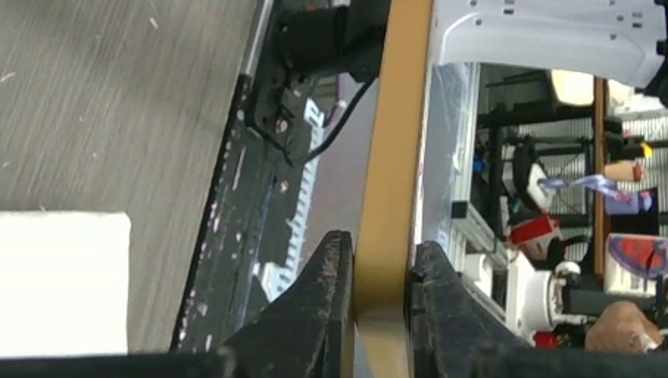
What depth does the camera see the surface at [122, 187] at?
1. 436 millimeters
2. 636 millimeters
1
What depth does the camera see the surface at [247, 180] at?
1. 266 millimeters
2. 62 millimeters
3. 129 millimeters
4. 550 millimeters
4
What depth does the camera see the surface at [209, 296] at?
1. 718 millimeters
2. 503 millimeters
2
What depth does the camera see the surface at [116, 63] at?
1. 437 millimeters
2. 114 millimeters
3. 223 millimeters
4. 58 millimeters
1
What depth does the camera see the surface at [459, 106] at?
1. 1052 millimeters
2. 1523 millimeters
1
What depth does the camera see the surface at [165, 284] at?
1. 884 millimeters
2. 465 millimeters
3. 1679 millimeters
2
